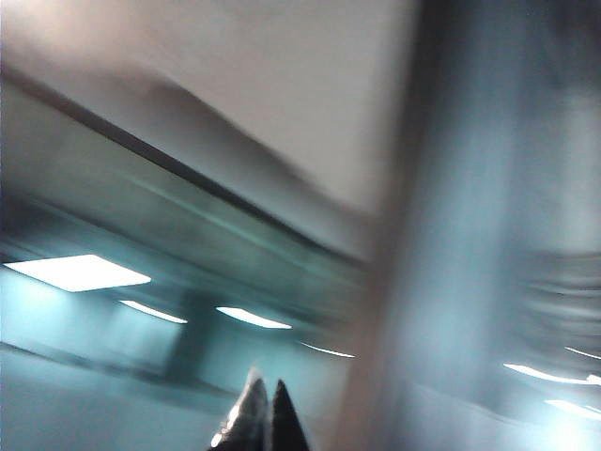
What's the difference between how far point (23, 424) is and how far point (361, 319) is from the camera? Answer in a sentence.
Depth difference is 177.1 cm.
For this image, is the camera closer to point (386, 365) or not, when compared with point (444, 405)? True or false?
True
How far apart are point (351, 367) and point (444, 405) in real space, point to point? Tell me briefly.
Estimated: 11.7 cm.
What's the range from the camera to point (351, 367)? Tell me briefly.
Around 33.5 cm.
